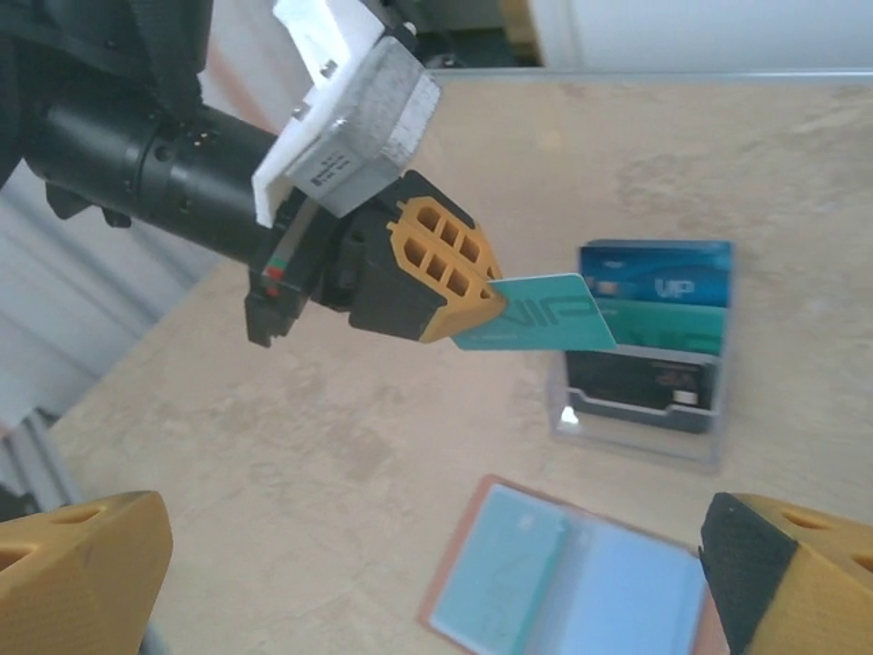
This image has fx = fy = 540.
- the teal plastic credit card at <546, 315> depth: 23.8 cm
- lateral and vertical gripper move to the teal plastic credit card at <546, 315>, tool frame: right: 4.7 cm and down: 3.1 cm
